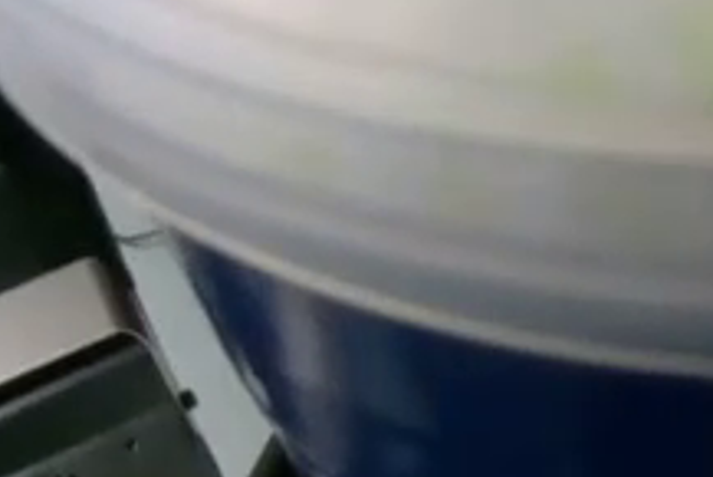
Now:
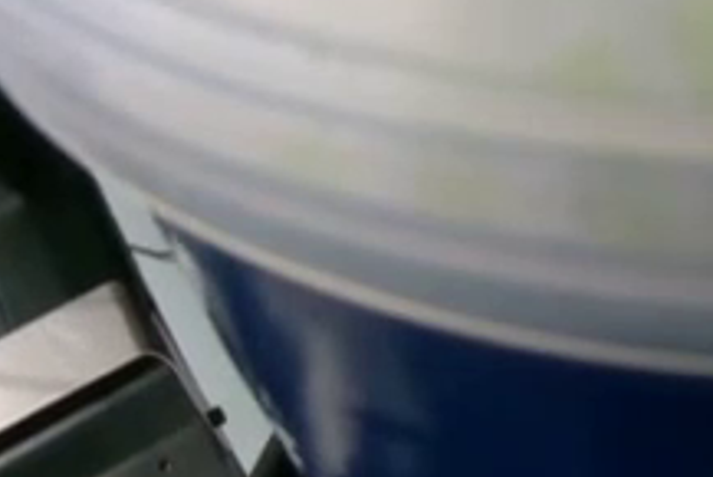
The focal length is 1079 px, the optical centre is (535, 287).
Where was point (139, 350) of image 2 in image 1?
[114, 327]
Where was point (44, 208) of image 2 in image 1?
[26, 181]
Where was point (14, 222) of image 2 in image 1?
out of view
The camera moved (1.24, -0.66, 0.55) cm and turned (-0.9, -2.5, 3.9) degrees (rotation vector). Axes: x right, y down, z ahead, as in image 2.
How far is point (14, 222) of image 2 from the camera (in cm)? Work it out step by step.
In image 1: out of view, so can't triangulate
Depth ≈ 56.6 cm
